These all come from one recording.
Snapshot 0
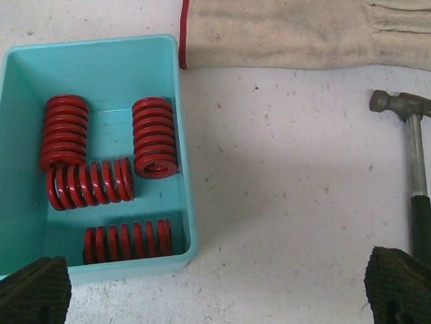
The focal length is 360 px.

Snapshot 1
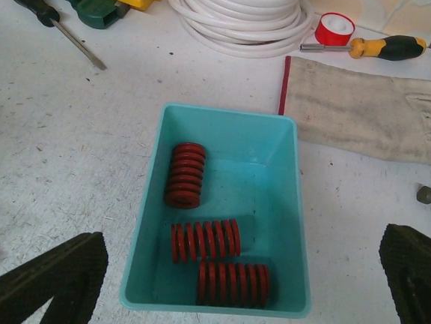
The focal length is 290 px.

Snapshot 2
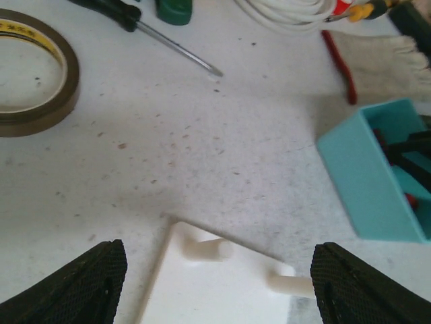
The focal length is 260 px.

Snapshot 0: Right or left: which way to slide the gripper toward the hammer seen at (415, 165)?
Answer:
right
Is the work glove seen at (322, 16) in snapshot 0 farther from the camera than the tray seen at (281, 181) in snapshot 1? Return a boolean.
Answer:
True
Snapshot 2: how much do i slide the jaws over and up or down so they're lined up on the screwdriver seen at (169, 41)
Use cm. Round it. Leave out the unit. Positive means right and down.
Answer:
-6, -7
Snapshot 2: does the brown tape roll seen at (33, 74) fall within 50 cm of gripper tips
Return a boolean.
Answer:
True
